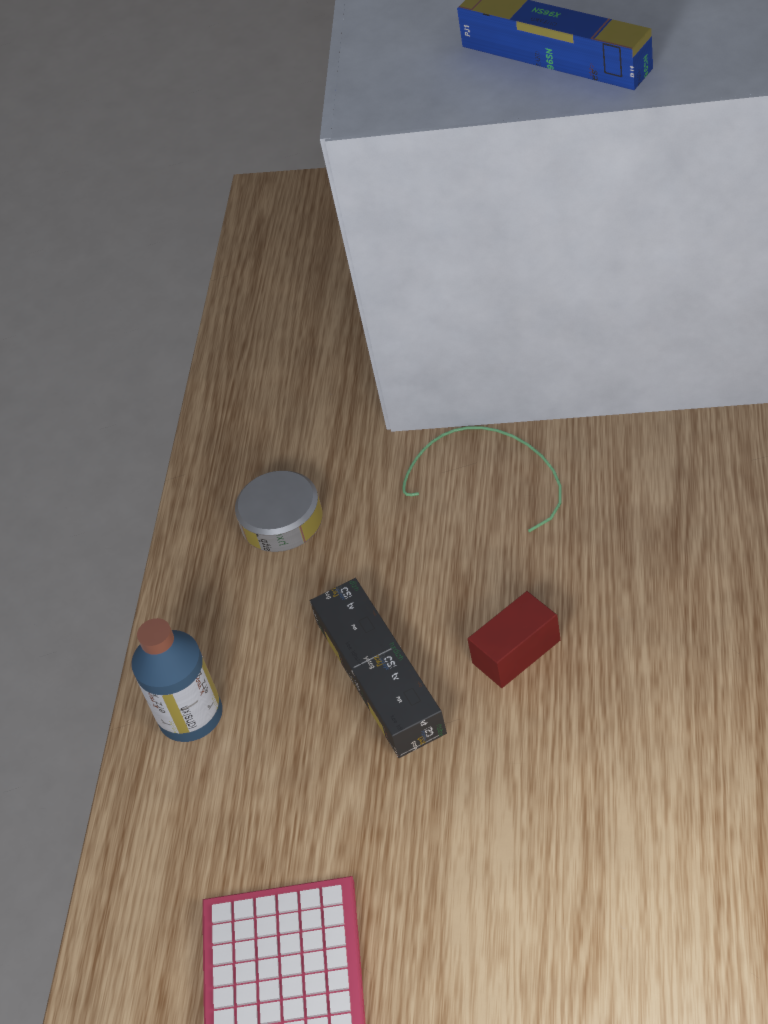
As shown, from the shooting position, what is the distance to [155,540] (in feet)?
5.587

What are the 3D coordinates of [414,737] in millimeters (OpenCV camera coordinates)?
(27, 200, 1476)

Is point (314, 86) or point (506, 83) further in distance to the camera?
point (314, 86)

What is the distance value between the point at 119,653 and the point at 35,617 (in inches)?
6.88

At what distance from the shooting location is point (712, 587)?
5.098 feet

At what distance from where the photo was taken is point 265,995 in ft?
4.405

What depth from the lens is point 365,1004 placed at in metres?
1.342

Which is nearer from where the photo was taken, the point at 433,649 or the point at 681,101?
the point at 681,101

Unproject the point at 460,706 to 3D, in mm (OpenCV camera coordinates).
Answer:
(70, 177, 1513)

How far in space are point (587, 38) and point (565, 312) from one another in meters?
0.279

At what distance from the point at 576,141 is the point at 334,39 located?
0.888ft

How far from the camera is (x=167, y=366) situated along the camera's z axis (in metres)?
3.037

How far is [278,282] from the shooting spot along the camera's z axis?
1.932 metres

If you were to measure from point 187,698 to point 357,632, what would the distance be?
0.554ft

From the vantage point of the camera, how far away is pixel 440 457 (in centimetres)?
171.4

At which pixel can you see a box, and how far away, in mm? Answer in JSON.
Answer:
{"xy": [378, 668], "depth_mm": 1507}

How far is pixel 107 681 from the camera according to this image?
2.592 meters
